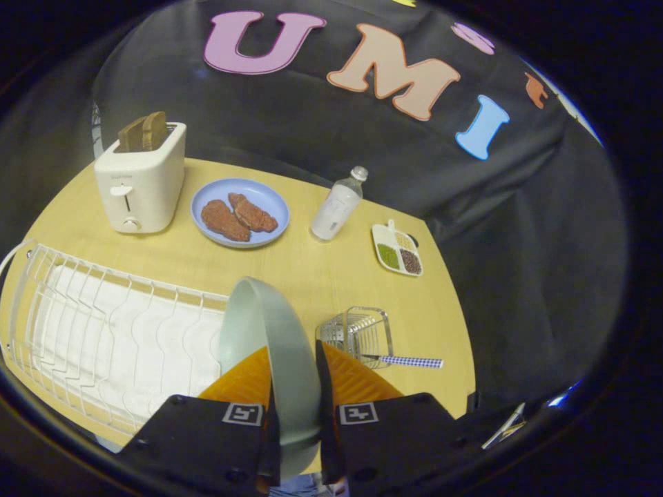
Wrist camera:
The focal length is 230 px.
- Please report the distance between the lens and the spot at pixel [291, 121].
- It's 563 mm away.
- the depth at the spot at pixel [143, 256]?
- I'd estimate 295 mm.
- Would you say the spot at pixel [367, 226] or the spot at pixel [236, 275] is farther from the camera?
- the spot at pixel [367, 226]
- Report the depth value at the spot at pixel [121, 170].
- 199 mm, roughly.
